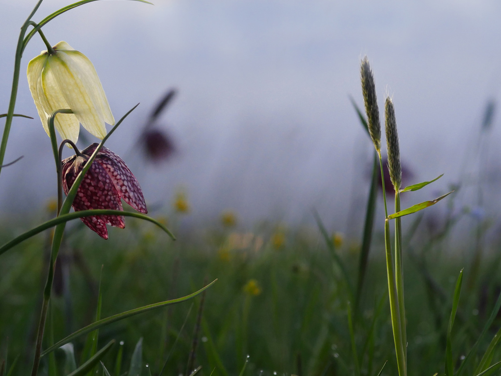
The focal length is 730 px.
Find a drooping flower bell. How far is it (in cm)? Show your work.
Pixel: (68, 92)
Endpoints: (42, 52), (98, 137)
Span in the image = sqrt((98 - 42)**2 + (137 - 52)**2) = 102 px
Real span ~ 4.3 cm
Depth = focal length * real span / span in the image = 730 * 4.3 / 102 = 30.8 cm
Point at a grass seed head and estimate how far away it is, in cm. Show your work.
Pixel: (370, 102)
Endpoints: (364, 57), (378, 151)
Span in the image = sqrt((378 - 364)**2 + (151 - 57)**2) = 95 px
Real span ~ 3.4 cm
Depth = focal length * real span / span in the image = 730 * 3.4 / 95 = 26.1 cm
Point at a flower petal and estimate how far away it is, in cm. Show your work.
Pixel: (49, 104)
Endpoints: (29, 61), (69, 139)
Span in the image = sqrt((69 - 29)**2 + (139 - 61)**2) = 88 px
Real span ~ 3.7 cm
Depth = focal length * real span / span in the image = 730 * 3.7 / 88 = 30.7 cm
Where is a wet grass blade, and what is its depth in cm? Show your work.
Pixel: (121, 317)
Endpoints: (42, 351), (216, 280)
Span in the image = sqrt((216 - 42)**2 + (351 - 280)**2) = 188 px
Real span ~ 6.9 cm
Depth = focal length * real span / span in the image = 730 * 6.9 / 188 = 26.8 cm
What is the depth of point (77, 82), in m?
0.302
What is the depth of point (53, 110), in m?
0.311
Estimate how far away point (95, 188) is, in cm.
29.8
